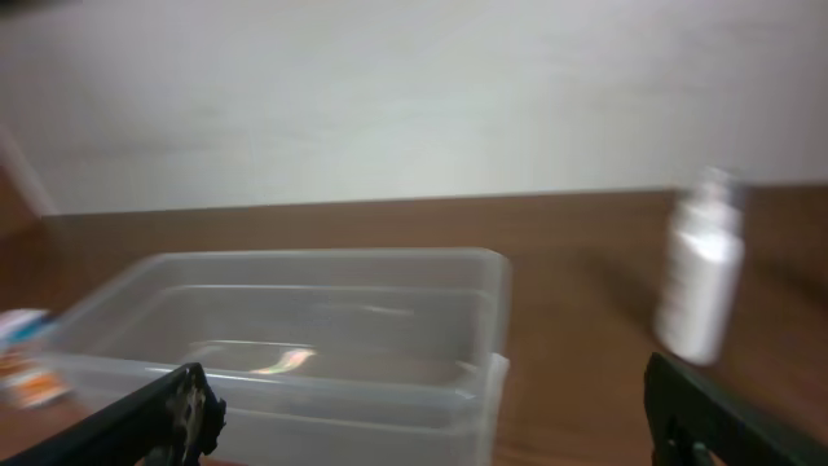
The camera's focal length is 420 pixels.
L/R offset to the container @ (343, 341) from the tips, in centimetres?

left 6.0 centimetres

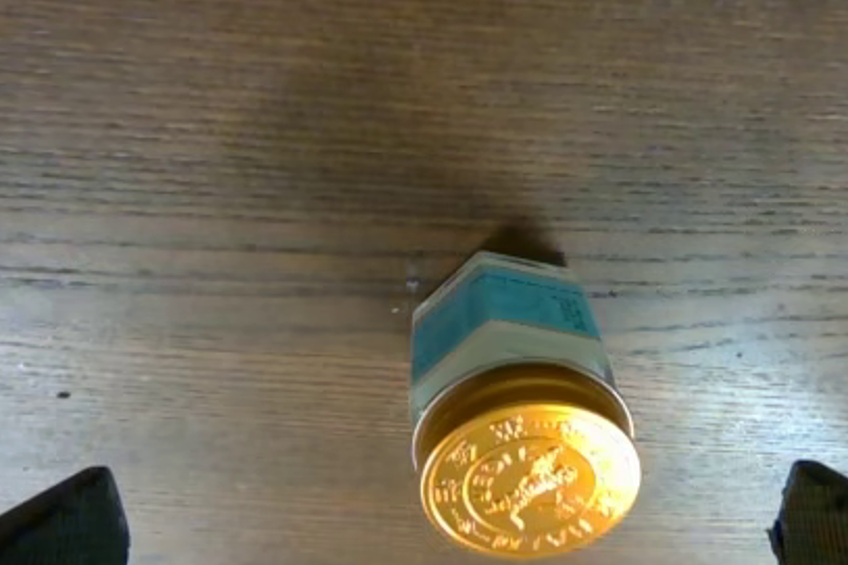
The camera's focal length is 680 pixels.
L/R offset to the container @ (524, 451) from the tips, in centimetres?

right 1.2 centimetres

